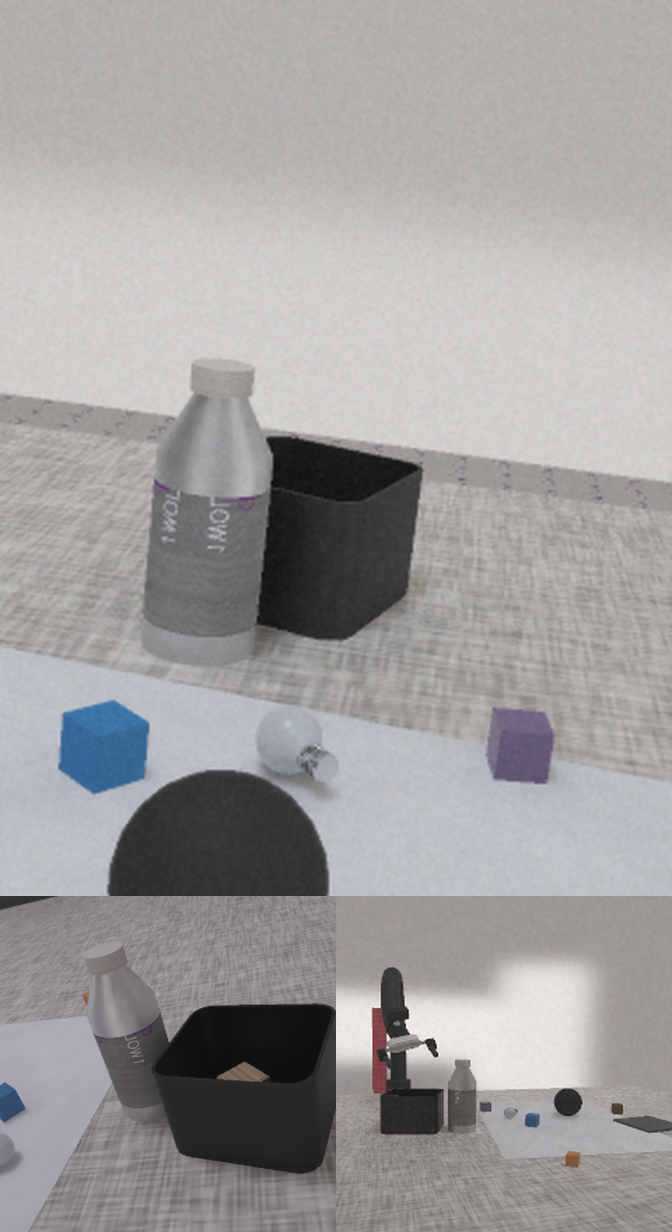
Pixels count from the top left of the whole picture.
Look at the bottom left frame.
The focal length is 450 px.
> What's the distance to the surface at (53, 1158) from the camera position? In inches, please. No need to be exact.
approx. 15 inches
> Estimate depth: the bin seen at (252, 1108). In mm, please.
approx. 279 millimeters
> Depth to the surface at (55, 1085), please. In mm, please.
approx. 466 millimeters
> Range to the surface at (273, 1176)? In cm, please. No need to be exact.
approx. 30 centimeters
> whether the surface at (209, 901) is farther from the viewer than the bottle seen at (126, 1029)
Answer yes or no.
yes
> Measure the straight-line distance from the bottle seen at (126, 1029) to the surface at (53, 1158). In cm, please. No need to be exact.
approx. 13 centimeters
